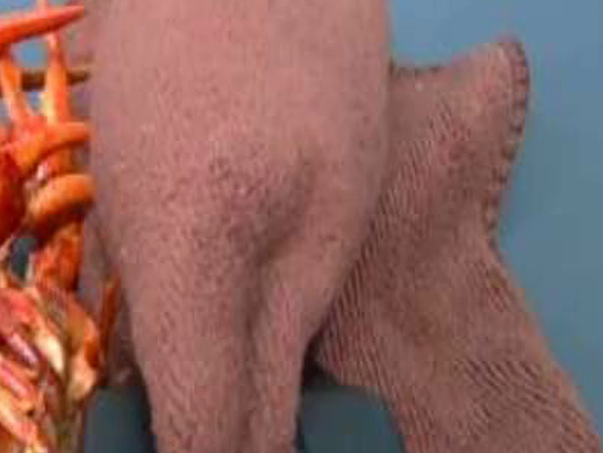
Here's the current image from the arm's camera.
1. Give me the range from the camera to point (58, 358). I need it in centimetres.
13.8 centimetres.
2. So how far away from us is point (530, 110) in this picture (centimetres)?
Somewhere near 22.5 centimetres.
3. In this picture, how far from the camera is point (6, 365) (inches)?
The camera is 5.4 inches from point (6, 365).
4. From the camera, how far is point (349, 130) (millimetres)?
143 millimetres or so.
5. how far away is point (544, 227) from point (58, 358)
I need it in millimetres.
Close to 117 millimetres.
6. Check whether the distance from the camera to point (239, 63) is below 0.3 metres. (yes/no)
Yes.
